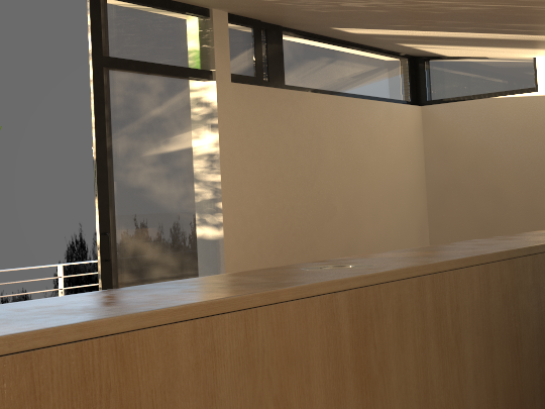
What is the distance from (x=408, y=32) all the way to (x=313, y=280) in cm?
544

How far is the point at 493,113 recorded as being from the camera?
7.99m

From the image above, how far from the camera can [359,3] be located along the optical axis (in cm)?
531

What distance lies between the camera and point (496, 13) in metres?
5.33

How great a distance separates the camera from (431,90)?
843cm

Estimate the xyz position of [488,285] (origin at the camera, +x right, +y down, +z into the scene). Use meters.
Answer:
(0.46, 0.17, 1.94)

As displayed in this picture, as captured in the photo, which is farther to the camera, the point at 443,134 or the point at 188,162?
the point at 443,134

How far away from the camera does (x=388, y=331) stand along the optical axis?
1.59 m

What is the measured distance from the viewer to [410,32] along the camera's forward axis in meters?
6.63

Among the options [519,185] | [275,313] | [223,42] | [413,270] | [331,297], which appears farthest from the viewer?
[519,185]

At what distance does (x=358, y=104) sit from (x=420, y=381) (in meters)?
5.96

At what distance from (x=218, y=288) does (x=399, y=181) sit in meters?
6.72

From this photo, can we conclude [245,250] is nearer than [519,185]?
Yes

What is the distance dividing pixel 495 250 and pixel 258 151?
4417mm

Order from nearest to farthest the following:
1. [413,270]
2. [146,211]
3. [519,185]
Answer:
[413,270]
[146,211]
[519,185]

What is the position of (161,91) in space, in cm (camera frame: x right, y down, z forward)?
(-71, -72, 565)

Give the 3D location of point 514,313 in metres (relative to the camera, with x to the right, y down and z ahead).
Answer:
(0.54, 0.25, 2.05)

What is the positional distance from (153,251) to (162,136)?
0.73 m

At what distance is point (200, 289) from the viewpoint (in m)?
1.40

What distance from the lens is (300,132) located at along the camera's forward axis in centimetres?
680

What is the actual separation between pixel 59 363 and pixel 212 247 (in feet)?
16.3

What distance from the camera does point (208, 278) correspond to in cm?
162
